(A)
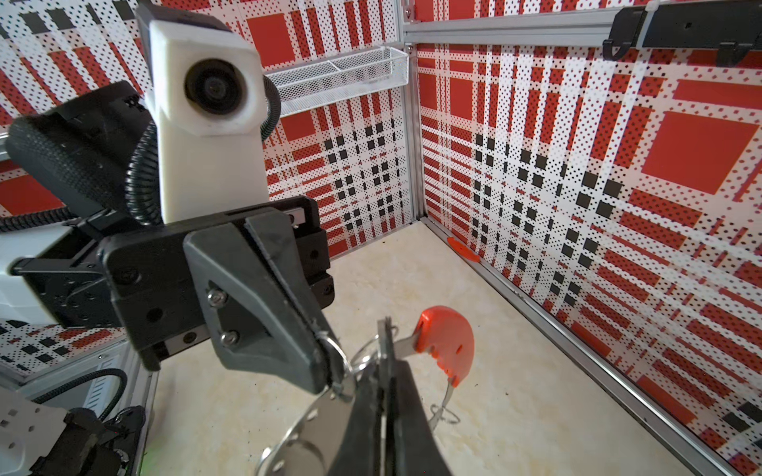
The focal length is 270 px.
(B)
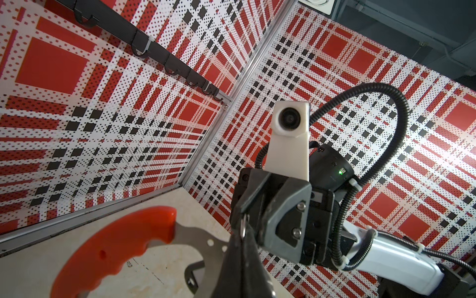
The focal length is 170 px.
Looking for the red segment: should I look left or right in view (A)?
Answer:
Right.
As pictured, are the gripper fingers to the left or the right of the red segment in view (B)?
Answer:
Right.
